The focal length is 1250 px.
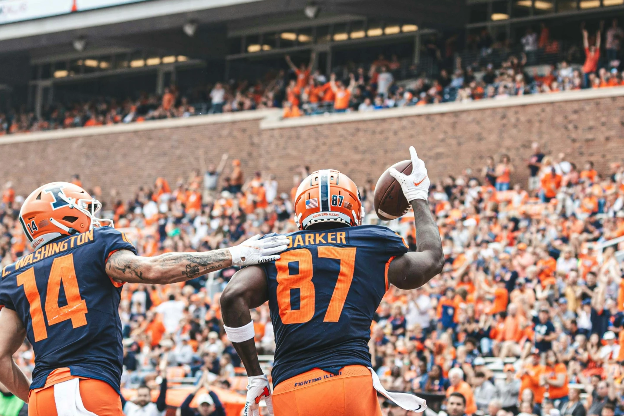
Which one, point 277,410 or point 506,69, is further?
point 506,69

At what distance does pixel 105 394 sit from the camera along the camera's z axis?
5953mm

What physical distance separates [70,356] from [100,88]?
115ft

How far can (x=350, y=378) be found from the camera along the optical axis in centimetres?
549

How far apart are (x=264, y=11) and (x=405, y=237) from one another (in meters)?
11.4

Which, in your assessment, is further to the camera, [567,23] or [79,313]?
[567,23]

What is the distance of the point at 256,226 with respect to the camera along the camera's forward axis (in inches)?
1036

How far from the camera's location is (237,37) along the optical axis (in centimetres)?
3699

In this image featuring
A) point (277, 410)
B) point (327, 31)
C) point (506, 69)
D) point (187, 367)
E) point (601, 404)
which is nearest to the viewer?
point (277, 410)

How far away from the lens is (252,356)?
5850 millimetres

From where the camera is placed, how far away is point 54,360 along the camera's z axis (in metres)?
6.01

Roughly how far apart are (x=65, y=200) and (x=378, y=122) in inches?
910

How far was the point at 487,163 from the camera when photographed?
2656 cm

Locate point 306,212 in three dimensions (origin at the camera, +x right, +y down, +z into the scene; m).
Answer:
(-0.03, 0.02, 5.94)

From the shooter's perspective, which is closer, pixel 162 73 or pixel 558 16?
pixel 558 16

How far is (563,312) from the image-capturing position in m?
18.0

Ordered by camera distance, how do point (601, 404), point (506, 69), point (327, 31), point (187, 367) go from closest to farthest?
1. point (601, 404)
2. point (187, 367)
3. point (506, 69)
4. point (327, 31)

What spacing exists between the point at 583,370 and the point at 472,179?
9132 millimetres

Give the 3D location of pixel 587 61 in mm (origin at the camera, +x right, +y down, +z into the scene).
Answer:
(6006, -3199, 27132)

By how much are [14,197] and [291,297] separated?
31196 mm

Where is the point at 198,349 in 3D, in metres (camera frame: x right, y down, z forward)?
(-1.85, 2.32, 20.43)

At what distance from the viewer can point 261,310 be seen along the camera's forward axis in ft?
70.9

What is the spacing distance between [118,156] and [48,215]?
28597 mm
